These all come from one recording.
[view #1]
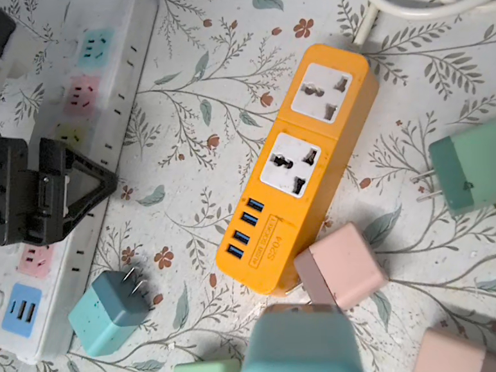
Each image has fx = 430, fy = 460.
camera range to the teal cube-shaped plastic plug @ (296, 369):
8 cm
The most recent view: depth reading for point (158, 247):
36 cm
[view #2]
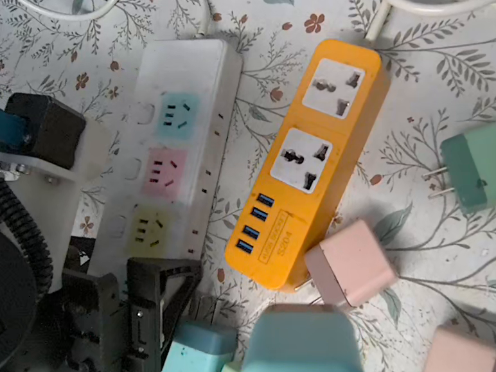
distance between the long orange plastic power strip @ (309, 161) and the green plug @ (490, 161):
11 cm
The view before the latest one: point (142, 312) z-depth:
34 cm
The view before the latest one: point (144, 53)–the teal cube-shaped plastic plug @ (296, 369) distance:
38 cm
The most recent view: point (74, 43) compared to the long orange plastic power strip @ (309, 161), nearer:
the long orange plastic power strip @ (309, 161)
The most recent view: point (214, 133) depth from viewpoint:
33 cm
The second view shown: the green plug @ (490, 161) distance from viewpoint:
23 cm
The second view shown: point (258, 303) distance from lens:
30 cm
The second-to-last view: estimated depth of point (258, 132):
34 cm
